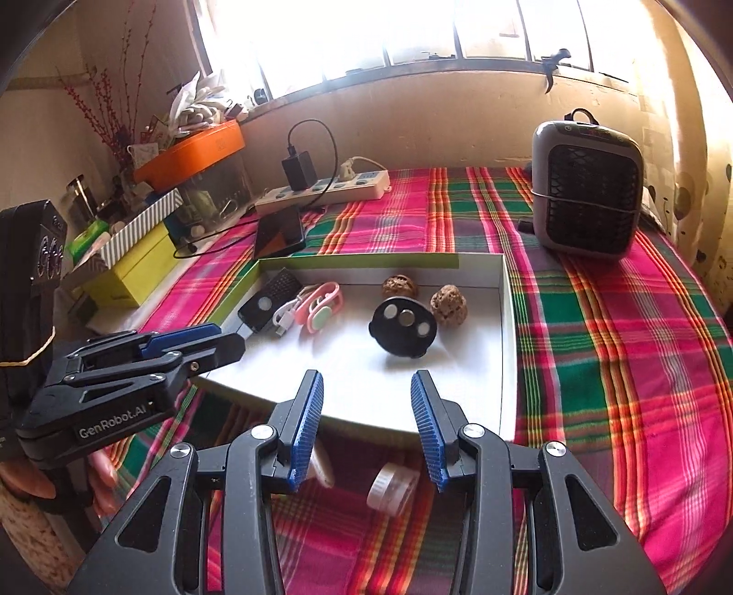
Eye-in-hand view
Between the black round disc and the orange tray, the greater distance from the camera belongs to the orange tray.
The physical width of the black round disc comes out to 48 mm.
The camera is separated from the yellow box by 367 mm.
The grey heater sits 176 mm from the camera.
